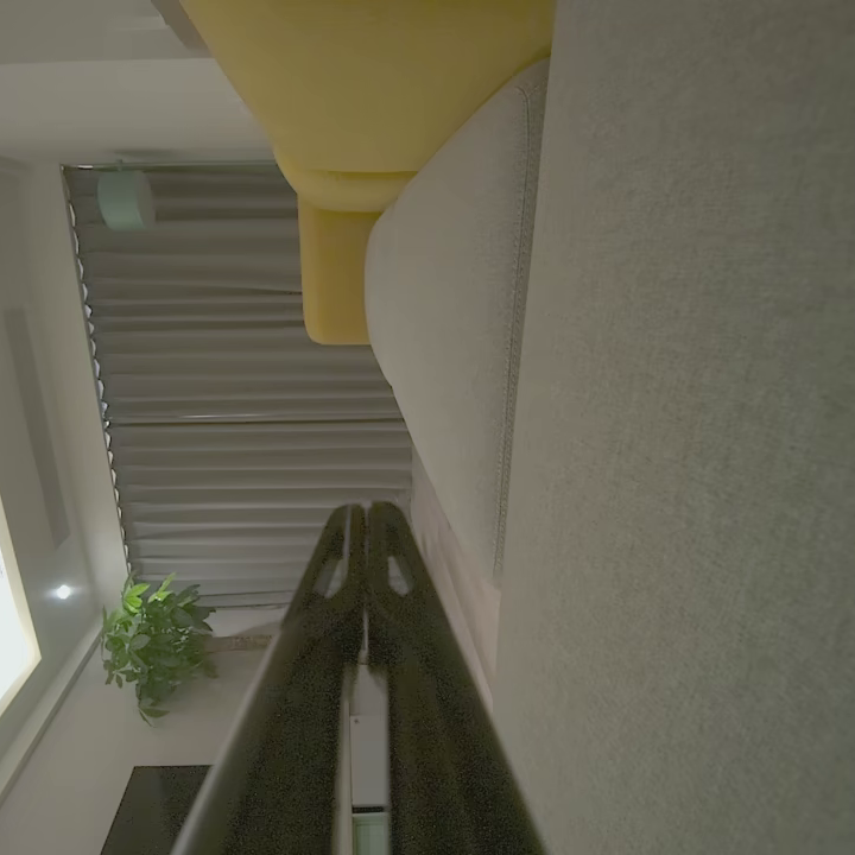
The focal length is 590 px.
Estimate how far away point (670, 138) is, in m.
0.205
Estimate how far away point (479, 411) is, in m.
0.630
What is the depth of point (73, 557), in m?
4.042
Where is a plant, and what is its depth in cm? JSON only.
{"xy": [152, 641], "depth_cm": 338.8}
